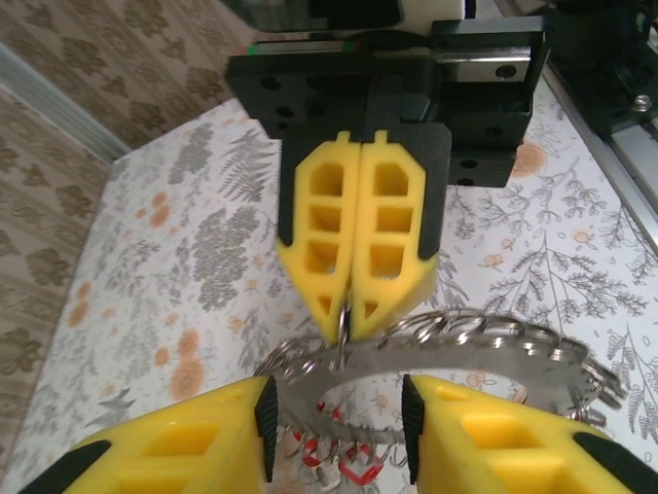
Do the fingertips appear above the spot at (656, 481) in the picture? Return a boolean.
True
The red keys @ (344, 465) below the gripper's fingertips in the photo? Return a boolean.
True
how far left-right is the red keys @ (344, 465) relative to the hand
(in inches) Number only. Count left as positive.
-0.3
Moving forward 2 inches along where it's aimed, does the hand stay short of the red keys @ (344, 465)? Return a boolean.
True
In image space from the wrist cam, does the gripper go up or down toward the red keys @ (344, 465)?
down
